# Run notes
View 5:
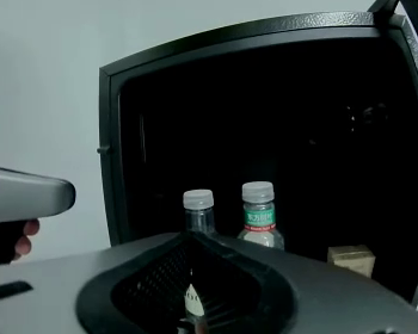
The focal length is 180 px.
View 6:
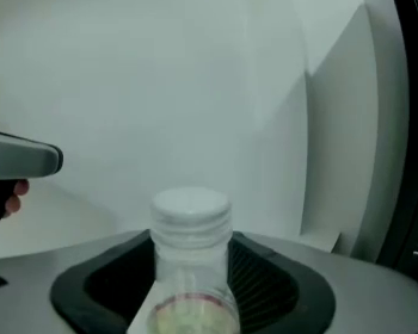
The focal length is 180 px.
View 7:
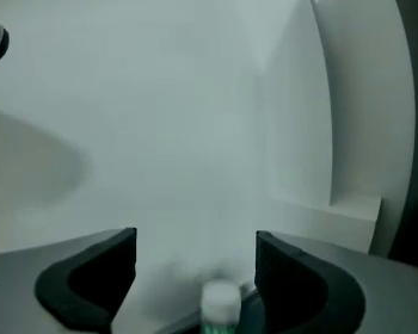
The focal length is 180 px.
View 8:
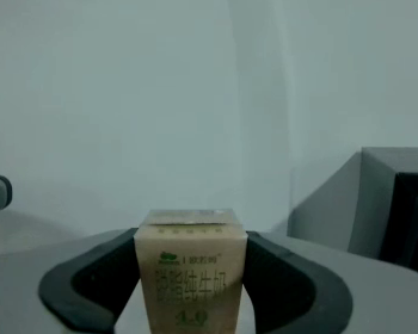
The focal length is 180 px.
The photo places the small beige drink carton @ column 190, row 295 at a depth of 8.2 centimeters.
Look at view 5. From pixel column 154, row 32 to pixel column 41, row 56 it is 38.3 centimeters.
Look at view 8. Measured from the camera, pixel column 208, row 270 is 8.1 centimeters away.
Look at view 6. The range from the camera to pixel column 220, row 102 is 44.5 centimeters.
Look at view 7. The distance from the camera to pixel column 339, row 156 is 38.2 centimeters.
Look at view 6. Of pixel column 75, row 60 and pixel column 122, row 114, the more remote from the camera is pixel column 122, row 114.
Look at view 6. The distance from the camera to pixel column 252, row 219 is 61.0 centimeters.
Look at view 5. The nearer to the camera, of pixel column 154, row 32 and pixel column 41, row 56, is pixel column 41, row 56.
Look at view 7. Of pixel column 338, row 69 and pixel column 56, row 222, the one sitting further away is pixel column 338, row 69.
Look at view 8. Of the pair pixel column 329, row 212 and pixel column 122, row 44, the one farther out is pixel column 329, row 212.
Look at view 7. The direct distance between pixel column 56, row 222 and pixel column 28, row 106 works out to 18.9 centimeters.
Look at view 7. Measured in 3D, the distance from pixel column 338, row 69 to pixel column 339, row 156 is 19.9 centimeters.
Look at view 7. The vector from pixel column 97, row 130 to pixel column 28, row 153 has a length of 11.8 centimeters.
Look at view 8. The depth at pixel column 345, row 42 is 34.3 centimeters.
